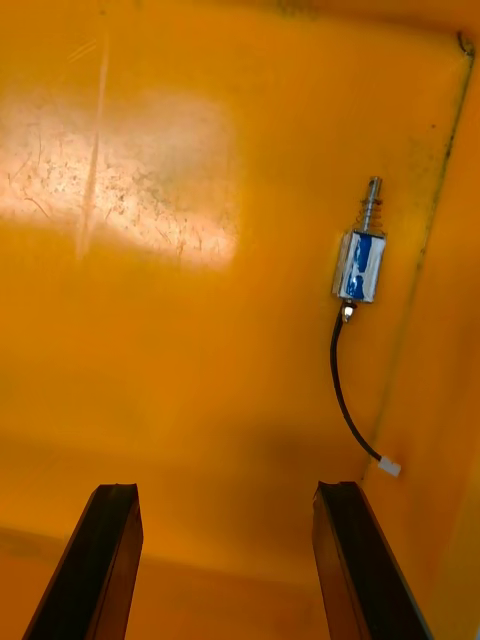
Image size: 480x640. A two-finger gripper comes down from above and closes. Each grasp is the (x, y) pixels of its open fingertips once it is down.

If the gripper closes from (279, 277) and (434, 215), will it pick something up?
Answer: No

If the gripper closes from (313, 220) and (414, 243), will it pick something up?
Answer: Yes

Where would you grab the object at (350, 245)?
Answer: [[316, 240], [401, 260]]

